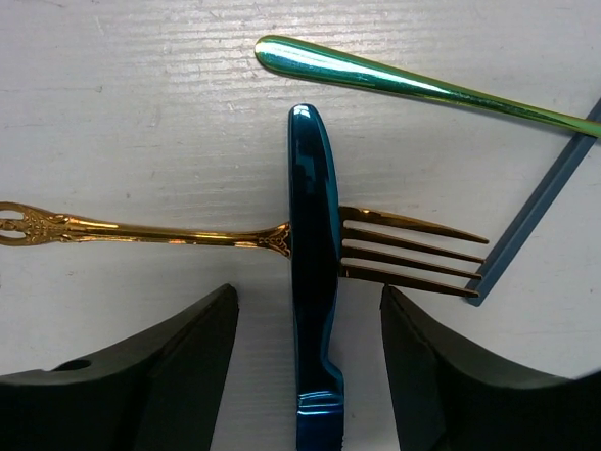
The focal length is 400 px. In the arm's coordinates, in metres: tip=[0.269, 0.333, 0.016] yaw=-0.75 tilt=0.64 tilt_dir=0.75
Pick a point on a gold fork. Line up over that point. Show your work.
Gold fork: at (38, 227)
Going straight down, the gripper lands at: (309, 296)
Gap right in the image ≈ -0.094 m
Gap up in the image ≈ 0.026 m
Image right, in the arm's axes = (cos(yaw), sin(yaw)) = (cos(-0.75), sin(-0.75)) = (0.732, -0.682)
Image up, in the arm's axes = (-sin(yaw), cos(yaw)) = (0.682, 0.732)
Move = gap right · image right + gap up · image up = -0.094 · (0.732, -0.682) + 0.026 · (0.682, 0.732) = (-0.051, 0.083) m
New position = tip + move = (0.269, 0.333) + (-0.051, 0.083) = (0.218, 0.416) m
Length of the move = √((-0.051)² + 0.083²) = 0.097 m
Lined up to begin with (within 0.02 m)? 0.097 ≥ 0.02, so no
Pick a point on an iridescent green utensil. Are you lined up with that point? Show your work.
Iridescent green utensil: at (283, 55)
Going straight down, the gripper lands at: (309, 296)
Gap right in the image ≈ -0.008 m
Gap up in the image ≈ 0.083 m
Image right, in the arm's axes = (cos(yaw), sin(yaw)) = (cos(-0.75), sin(-0.75)) = (0.732, -0.682)
Image up, in the arm's axes = (-sin(yaw), cos(yaw)) = (0.682, 0.732)
Move = gap right · image right + gap up · image up = -0.008 · (0.732, -0.682) + 0.083 · (0.682, 0.732) = (0.051, 0.066) m
New position = tip + move = (0.269, 0.333) + (0.051, 0.066) = (0.320, 0.399) m
Length of the move = √(0.051² + 0.066²) = 0.083 m
Lined up (within 0.02 m)? 0.083 ≥ 0.02, so no
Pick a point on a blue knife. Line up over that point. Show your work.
Blue knife: at (316, 244)
Going straight down, the gripper lands at: (309, 296)
Gap right in the image ≈ 0.003 m
Gap up in the image ≈ 0.020 m
Image right, in the arm's axes = (cos(yaw), sin(yaw)) = (cos(-0.75), sin(-0.75)) = (0.732, -0.682)
Image up, in the arm's axes = (-sin(yaw), cos(yaw)) = (0.682, 0.732)
Move = gap right · image right + gap up · image up = 0.003 · (0.732, -0.682) + 0.020 · (0.682, 0.732) = (0.016, 0.013) m
New position = tip + move = (0.269, 0.333) + (0.016, 0.013) = (0.285, 0.346) m
Length of the move = √(0.016² + 0.013²) = 0.021 m
Lined up to begin with (within 0.02 m)? 0.021 ≥ 0.02, so no
